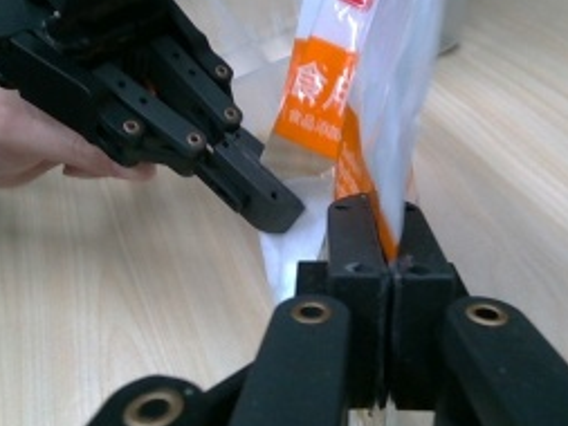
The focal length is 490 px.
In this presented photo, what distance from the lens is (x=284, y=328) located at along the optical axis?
0.07 metres

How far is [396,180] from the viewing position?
90 millimetres

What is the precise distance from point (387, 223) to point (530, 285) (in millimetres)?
164

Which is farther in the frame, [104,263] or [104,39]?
[104,263]

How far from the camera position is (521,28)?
361 millimetres

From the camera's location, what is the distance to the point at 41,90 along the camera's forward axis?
7.47 inches

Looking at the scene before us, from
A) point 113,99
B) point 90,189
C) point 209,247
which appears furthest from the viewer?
point 90,189

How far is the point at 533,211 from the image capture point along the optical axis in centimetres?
24.6

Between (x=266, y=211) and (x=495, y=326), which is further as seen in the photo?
(x=266, y=211)

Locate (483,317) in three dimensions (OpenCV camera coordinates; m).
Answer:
(0.029, 0.015, 0.070)

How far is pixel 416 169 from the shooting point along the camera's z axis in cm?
28.6

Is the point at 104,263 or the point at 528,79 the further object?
the point at 528,79

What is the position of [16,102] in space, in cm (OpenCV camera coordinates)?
(-11.9, -5.0, 22.5)

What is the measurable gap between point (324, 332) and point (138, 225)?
25.8 centimetres

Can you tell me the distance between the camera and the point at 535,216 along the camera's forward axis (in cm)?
24.3

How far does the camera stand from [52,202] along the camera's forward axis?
33.9cm

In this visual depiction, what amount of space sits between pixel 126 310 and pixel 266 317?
7.7 centimetres

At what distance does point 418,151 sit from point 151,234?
16.9 centimetres

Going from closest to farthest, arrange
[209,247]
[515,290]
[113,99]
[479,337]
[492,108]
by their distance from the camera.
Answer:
[479,337] → [113,99] → [515,290] → [209,247] → [492,108]

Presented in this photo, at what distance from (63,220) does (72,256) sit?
3.7cm

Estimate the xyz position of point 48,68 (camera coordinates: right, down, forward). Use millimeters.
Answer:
(-85, -52, 180)

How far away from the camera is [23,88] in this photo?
192 millimetres

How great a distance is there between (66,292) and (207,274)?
82 millimetres
